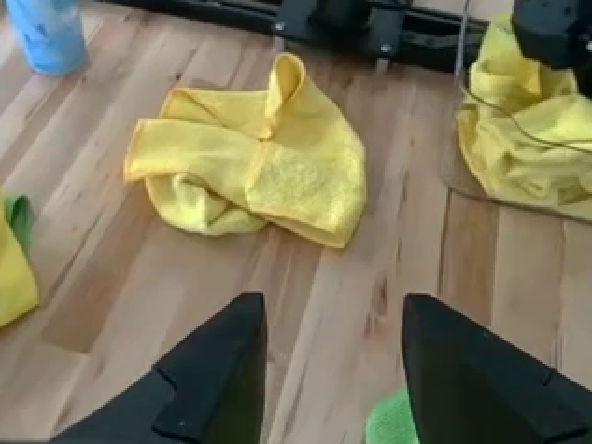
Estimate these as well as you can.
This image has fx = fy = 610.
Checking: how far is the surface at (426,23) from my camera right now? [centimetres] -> 63.5 centimetres
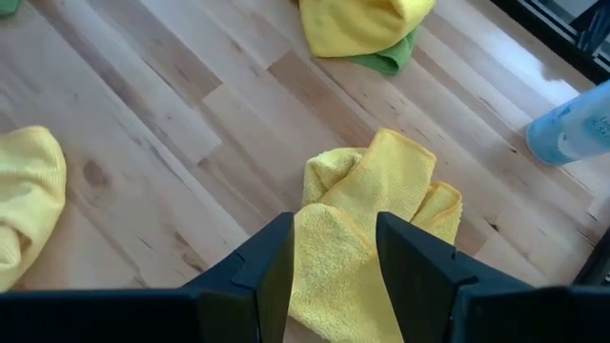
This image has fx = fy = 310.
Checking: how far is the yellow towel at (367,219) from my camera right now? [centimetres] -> 28.3 centimetres
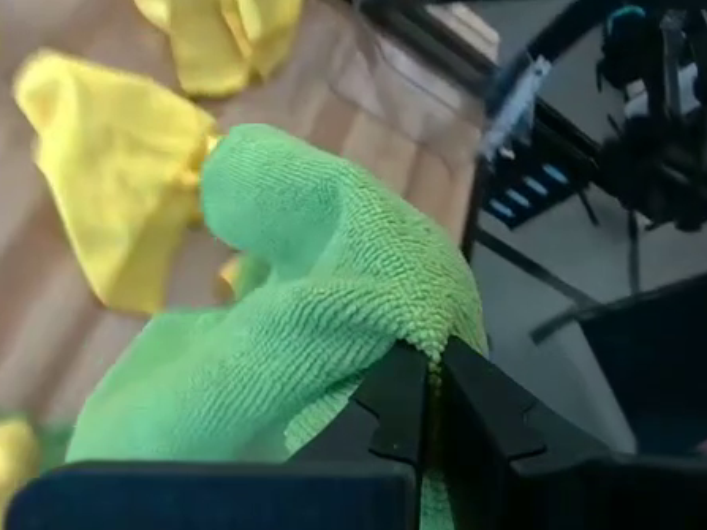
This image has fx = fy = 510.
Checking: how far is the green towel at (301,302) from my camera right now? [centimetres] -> 10.5 centimetres
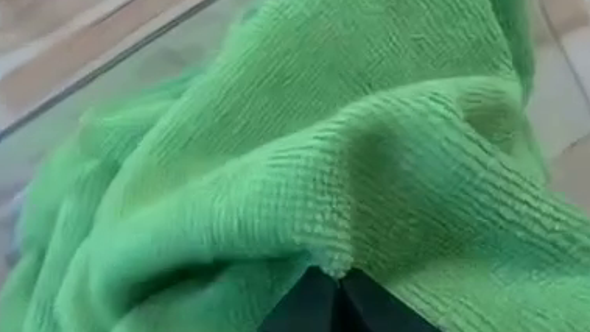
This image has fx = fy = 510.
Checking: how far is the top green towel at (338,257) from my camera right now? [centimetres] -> 9.9 centimetres
